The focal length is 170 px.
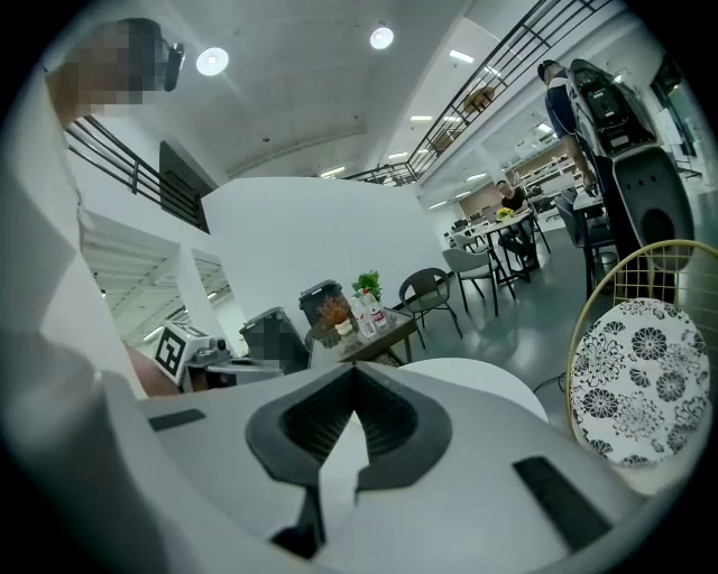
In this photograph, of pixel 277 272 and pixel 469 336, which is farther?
pixel 277 272

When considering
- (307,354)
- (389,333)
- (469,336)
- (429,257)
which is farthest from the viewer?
(429,257)

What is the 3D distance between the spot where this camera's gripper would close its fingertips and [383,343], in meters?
0.751

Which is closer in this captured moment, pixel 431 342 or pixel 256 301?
pixel 431 342

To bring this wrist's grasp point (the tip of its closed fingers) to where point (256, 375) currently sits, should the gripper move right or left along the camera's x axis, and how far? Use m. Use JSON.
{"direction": "left", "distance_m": 0.119}

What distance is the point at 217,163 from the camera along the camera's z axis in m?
3.601

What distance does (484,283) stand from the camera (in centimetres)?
217.6

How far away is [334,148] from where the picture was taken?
16.178 ft

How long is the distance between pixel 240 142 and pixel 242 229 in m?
3.400

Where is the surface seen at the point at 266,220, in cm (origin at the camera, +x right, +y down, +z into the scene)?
(-157.7, -107.5, 264.1)

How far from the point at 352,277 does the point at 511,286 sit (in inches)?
84.48

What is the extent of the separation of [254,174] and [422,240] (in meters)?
6.184

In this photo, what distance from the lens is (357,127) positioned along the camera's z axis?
4.594 meters

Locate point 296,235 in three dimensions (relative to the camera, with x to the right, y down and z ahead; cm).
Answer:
(-101.1, -77.1, 268.2)

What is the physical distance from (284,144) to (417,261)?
550.6 cm

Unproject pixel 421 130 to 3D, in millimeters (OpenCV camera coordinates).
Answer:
(1986, -4736, 4053)

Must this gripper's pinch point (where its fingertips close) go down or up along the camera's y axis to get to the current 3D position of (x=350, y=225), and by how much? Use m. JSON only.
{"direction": "up", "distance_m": 1.029}

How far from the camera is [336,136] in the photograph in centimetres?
462.2

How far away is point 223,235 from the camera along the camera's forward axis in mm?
2551

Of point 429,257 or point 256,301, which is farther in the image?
point 429,257

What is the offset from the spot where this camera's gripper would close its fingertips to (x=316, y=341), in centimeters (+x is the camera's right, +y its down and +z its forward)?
(-30.8, 40.7, 115.2)

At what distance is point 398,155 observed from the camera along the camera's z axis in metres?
5.024

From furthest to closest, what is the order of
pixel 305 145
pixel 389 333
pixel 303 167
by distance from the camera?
pixel 303 167 > pixel 305 145 > pixel 389 333

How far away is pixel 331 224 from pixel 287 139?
4.172 m

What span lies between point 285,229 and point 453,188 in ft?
15.373

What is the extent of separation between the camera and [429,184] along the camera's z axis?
14.532 ft

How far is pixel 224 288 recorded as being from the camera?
3.712m
